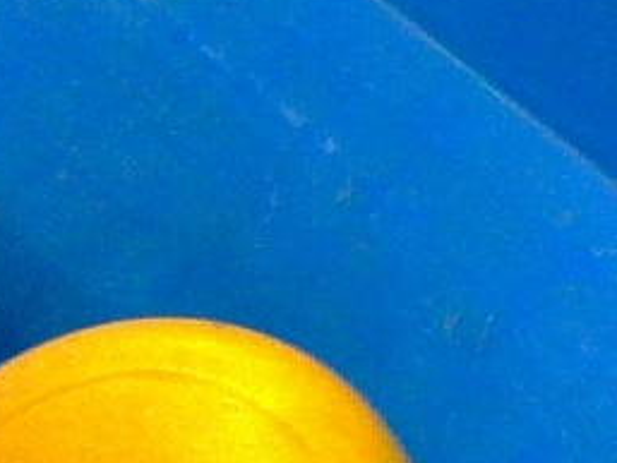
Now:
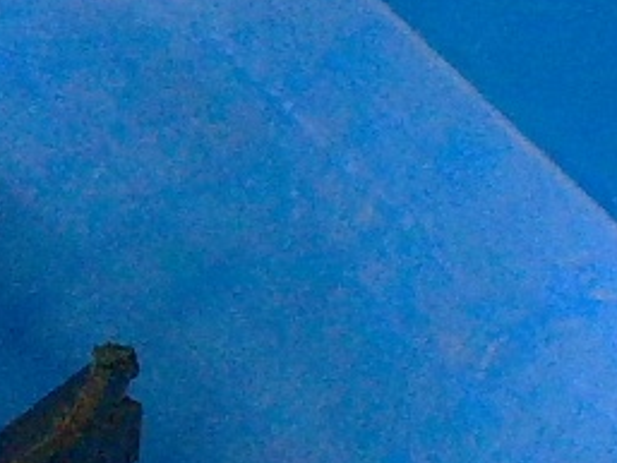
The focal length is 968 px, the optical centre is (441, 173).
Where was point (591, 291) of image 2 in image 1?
[590, 249]
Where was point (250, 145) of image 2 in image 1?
[221, 132]
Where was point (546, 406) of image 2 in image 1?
[552, 374]
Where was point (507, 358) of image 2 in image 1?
[508, 328]
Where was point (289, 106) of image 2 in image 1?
[258, 88]
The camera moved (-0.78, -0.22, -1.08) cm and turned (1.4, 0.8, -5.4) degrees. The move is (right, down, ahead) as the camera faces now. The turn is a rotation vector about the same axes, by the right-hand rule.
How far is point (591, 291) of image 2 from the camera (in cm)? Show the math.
Match in image 1: (590, 249)
Lens distortion: small
With the camera's turn undone = (590, 249) rotated by (-1.4, -0.8, 5.4) degrees = (568, 286)
Disparity in x = 568 - 591 = -23 px
Pixels from centre = 568 - 441 = 127 px
Depth = (focal length * move right - pixels from centre * move ahead) / disparity = (968 * (-0.78) - 127 * (-1.08)) / (-23) = (-755.04 - (-137.16)) / (-23) = -617.88 / (-23) = 26.9 cm
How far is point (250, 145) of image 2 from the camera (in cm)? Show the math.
Match in image 1: (221, 132)
Lens distortion: small
With the camera's turn undone = (221, 132) rotated by (-1.4, -0.8, 5.4) degrees = (211, 134)
Disparity in x = 211 - 250 = -39 px
Pixels from centre = 211 - 441 = -230 px
Depth = (focal length * move right - pixels from centre * move ahead) / disparity = (968 * (-0.78) - (-230) * (-1.08)) / (-39) = (-755.04 - 248.4) / (-39) = -1003.44 / (-39) = 25.7 cm
